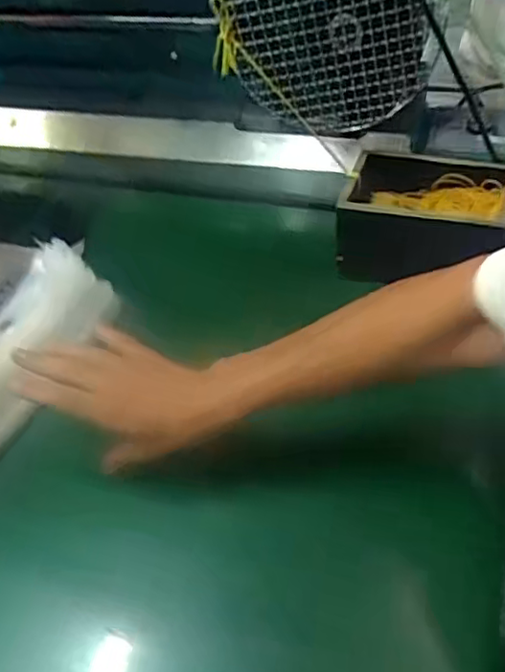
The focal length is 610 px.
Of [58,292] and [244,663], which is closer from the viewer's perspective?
[244,663]

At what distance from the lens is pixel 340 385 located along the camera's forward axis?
0.45 metres

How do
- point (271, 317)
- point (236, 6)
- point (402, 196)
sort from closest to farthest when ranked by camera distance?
point (236, 6), point (402, 196), point (271, 317)

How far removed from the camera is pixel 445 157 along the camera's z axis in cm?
67.1

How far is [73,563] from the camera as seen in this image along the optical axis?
47.5cm

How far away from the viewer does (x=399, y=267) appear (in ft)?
2.14

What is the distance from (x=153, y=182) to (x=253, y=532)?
0.51 meters

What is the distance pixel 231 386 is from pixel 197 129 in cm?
44.0

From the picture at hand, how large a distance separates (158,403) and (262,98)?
0.37 metres

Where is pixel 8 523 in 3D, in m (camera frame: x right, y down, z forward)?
(-0.199, 0.153, 0.508)

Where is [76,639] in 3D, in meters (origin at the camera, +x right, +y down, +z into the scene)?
(-0.125, 0.217, 0.438)

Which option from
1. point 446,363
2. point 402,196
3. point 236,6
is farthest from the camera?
point 402,196

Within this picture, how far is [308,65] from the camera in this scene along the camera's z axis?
62.0 cm

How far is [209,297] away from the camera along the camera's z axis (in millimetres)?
838

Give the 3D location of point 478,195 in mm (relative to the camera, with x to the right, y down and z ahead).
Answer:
(243, -150, 650)

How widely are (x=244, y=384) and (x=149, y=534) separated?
14.2cm

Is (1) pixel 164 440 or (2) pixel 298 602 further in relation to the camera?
(1) pixel 164 440

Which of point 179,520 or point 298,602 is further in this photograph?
point 179,520

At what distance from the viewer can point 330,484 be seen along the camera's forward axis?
19.57 inches

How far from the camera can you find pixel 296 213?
792 millimetres

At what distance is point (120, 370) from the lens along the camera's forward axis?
1.642 feet

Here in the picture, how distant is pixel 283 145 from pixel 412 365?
43.3 cm
